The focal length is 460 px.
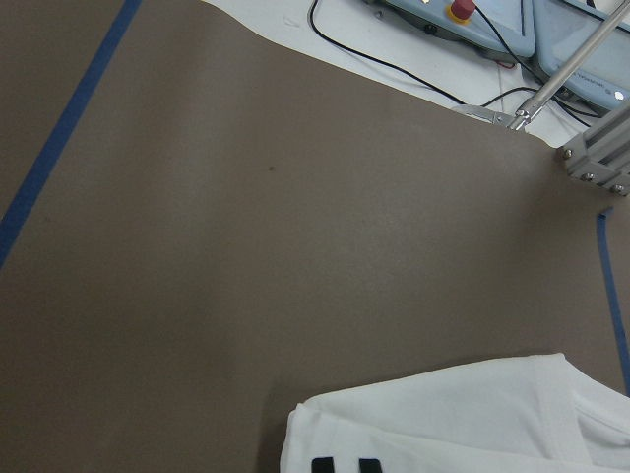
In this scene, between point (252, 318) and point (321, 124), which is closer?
point (252, 318)

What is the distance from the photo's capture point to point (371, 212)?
1.014 feet

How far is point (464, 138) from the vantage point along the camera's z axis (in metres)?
0.375

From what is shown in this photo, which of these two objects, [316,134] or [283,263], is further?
[316,134]

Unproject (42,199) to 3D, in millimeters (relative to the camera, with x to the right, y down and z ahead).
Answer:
(-144, -21, 241)

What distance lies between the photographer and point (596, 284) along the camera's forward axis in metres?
0.350

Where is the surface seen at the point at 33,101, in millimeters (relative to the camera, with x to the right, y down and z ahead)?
(-163, -80, 264)

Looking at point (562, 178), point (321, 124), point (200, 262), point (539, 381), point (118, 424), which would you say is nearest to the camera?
point (118, 424)

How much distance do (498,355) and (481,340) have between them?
1.4 cm

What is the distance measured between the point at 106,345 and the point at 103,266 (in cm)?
4.1

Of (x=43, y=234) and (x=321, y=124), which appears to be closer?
(x=43, y=234)

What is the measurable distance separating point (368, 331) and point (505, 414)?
9.7 cm

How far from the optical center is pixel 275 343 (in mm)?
248

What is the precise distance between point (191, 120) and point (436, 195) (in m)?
0.179

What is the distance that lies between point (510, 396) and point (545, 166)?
8.28 inches

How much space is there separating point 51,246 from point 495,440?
26.5 cm

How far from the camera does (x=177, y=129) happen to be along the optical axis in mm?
287

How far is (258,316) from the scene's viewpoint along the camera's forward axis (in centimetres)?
25.1

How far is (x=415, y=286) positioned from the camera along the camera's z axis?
0.294m

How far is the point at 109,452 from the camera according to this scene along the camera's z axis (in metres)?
0.201

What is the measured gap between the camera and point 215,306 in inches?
9.67

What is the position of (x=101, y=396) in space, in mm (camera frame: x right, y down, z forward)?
(-98, 72, 210)

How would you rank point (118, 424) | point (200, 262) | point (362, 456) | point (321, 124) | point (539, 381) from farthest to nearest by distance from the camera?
1. point (321, 124)
2. point (539, 381)
3. point (200, 262)
4. point (362, 456)
5. point (118, 424)
